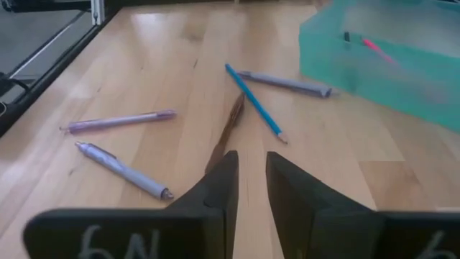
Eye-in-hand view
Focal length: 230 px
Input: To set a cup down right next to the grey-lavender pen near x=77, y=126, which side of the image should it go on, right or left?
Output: left
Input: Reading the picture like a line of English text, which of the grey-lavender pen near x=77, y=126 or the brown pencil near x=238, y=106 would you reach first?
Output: the grey-lavender pen
